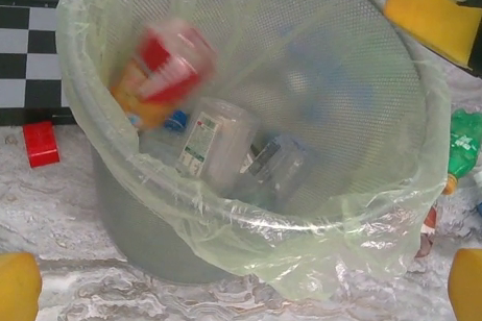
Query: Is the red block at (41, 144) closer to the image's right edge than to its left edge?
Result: no
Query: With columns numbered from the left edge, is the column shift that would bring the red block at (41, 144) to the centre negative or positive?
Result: positive
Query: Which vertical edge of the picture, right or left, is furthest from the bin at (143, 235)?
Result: right
